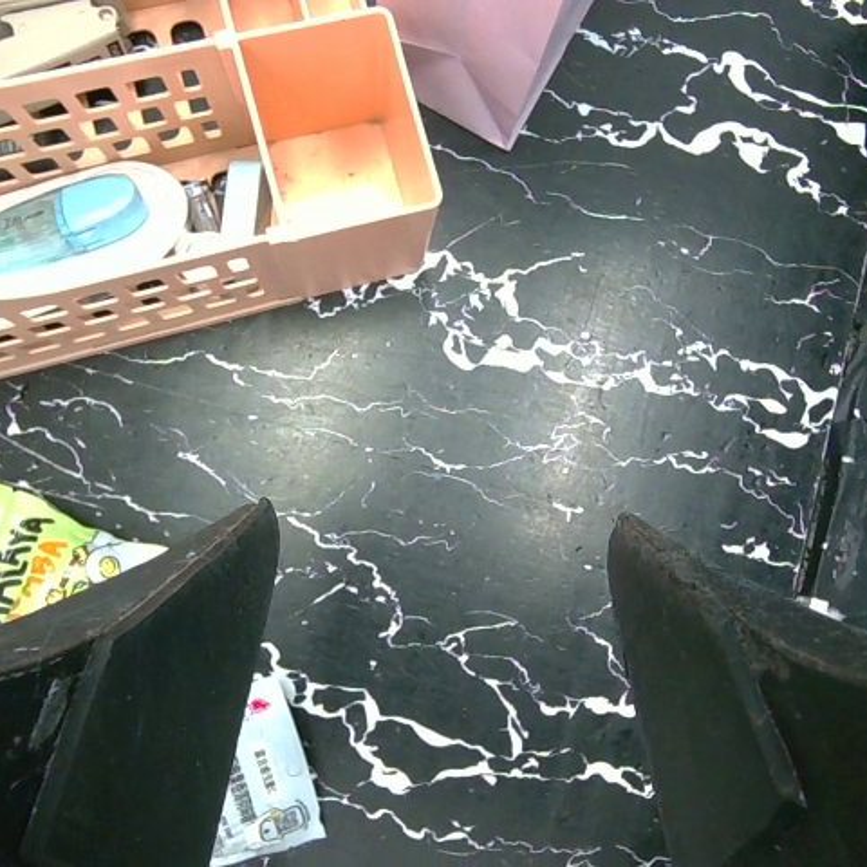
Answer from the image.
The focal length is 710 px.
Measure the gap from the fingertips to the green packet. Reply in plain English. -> About 26.2 cm straight-line.
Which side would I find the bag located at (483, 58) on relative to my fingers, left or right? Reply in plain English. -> Right, I think.
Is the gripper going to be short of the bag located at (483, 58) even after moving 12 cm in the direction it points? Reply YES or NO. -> YES.
